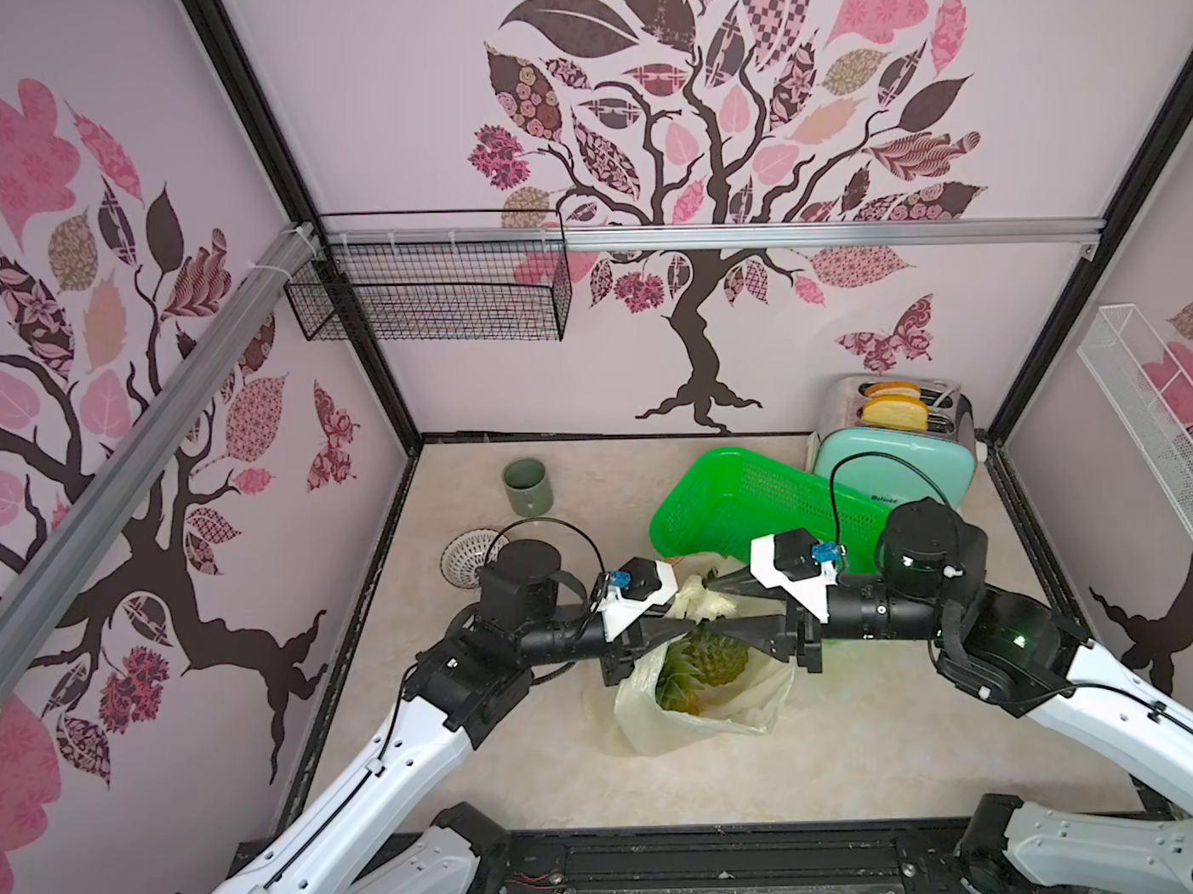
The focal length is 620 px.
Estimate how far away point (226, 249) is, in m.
0.77
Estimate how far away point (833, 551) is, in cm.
45.5
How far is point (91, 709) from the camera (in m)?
0.59
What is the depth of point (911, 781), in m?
0.82
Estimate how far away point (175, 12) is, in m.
0.70
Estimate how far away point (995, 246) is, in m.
0.98
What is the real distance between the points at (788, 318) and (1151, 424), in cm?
55.9
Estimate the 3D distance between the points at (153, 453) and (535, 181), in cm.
59.0
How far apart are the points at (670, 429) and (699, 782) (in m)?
0.67
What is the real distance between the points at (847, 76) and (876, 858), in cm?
99.3
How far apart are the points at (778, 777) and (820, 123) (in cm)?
88.9
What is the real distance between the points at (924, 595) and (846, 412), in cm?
61.3
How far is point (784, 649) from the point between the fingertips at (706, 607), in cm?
8.3
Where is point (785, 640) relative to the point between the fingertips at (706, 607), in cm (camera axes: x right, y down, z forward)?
6.2, 1.6, -6.2
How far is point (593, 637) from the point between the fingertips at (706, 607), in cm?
11.7
